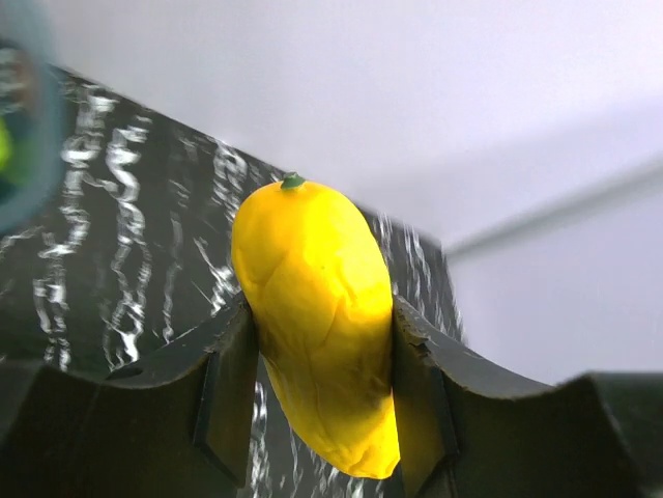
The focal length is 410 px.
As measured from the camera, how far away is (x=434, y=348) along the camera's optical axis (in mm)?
94

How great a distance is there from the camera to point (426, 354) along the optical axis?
0.09 metres

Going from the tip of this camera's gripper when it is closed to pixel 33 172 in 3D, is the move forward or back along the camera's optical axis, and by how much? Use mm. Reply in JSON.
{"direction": "forward", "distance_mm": 140}

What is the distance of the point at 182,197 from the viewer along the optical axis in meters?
0.46

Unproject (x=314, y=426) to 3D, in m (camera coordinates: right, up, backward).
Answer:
(-0.006, -0.056, -0.129)

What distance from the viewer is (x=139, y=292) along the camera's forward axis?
380mm

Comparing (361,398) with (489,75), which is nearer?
(361,398)

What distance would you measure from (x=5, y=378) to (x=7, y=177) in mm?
340

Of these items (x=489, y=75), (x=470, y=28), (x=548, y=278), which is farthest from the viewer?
(x=548, y=278)

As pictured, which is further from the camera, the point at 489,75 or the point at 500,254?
the point at 500,254

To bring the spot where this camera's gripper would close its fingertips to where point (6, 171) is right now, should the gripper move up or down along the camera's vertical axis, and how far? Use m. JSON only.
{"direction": "up", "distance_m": 0.080}

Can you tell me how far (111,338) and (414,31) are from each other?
41.6cm

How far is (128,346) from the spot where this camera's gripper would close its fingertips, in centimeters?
28.0

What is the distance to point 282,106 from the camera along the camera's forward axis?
0.49 metres

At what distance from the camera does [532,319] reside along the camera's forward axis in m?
0.84

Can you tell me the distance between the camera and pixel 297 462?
0.44 m

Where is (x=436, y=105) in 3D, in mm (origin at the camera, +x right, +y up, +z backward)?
(134, 190, -520)

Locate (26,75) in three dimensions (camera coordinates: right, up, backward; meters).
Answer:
(-0.275, 0.159, -0.358)

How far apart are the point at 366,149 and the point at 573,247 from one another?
0.52 meters

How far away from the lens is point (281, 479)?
0.42 meters

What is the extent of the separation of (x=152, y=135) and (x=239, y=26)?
15.9cm

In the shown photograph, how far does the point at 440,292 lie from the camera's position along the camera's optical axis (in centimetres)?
87.0

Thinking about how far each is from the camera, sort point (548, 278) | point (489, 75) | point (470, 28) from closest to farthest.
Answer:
point (470, 28), point (489, 75), point (548, 278)

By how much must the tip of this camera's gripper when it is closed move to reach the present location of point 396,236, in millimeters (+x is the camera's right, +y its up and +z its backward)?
(128, 53, -659)

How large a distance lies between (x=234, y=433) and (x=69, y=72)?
1.500 ft

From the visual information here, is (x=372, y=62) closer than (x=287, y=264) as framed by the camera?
No

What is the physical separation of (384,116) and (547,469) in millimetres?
527
